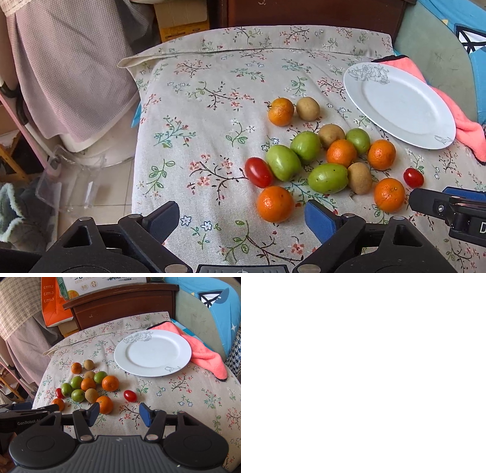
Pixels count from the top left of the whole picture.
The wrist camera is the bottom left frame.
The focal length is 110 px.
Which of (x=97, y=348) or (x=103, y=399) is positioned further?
(x=97, y=348)

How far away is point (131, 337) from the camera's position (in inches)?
13.01

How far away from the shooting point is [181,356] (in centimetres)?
22.8

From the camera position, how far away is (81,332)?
421mm

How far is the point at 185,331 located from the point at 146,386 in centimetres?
32.4

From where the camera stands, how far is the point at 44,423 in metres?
0.066

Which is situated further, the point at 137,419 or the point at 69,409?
the point at 69,409

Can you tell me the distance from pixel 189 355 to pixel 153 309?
0.305 meters

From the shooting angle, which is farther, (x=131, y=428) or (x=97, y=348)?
(x=97, y=348)

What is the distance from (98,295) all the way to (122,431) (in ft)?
1.425

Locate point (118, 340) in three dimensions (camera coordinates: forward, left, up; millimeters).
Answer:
(360, 1, 127)

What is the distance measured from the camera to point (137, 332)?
1.117 feet

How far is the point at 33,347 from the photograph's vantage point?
0.469 meters

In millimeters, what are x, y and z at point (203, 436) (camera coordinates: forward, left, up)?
(47, -52, -35)

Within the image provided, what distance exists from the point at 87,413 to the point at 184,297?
1.670ft

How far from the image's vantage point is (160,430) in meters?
0.063

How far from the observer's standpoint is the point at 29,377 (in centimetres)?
58.2
